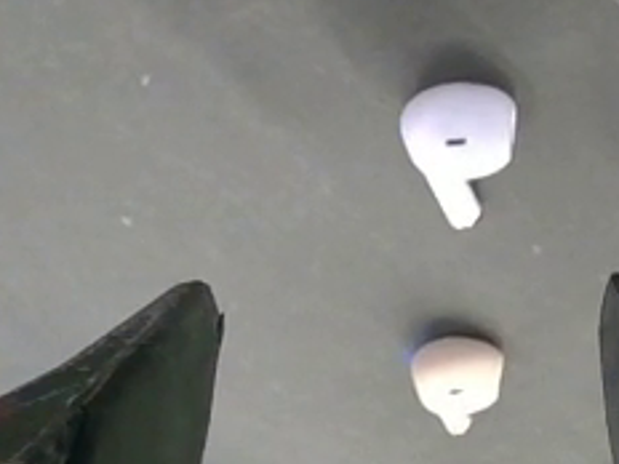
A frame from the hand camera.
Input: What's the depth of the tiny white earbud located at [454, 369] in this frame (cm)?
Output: ~20.2cm
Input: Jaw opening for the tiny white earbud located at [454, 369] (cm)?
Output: ~1.8cm
